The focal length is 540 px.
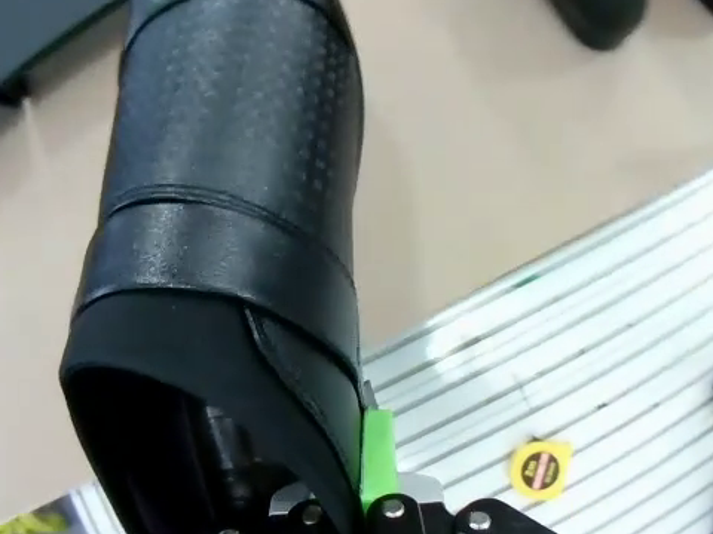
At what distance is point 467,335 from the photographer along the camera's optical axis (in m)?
0.530

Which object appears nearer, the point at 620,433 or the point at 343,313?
the point at 343,313

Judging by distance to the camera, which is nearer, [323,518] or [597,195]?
[323,518]

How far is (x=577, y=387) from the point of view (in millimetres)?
510

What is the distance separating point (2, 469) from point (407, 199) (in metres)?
0.457

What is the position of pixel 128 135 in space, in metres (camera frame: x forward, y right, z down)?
(0.123, -0.056, -0.033)

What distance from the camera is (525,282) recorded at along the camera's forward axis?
530 millimetres

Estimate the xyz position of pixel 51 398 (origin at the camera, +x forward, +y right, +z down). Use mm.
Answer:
(424, -276, 115)

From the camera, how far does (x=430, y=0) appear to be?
43.0 centimetres

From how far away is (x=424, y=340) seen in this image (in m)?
0.535

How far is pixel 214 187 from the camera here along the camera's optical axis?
11.3 cm

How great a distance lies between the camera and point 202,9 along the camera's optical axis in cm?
13.3

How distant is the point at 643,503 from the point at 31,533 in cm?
150.1

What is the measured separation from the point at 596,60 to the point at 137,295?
43.7 centimetres

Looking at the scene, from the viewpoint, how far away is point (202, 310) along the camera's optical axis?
9.9 centimetres

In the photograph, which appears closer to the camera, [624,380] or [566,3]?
[566,3]

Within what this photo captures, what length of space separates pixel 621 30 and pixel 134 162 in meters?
0.401
